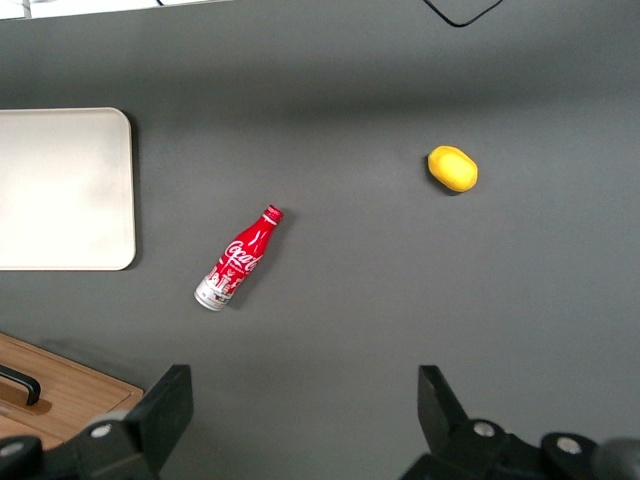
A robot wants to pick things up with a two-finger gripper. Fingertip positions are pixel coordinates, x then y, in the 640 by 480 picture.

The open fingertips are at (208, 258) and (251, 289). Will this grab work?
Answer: Yes

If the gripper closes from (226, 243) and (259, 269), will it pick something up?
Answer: Yes

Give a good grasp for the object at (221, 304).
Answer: [[225, 243], [260, 271]]

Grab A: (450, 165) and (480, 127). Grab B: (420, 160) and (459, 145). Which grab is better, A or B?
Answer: B

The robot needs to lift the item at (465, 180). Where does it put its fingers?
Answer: [[436, 188], [464, 150]]

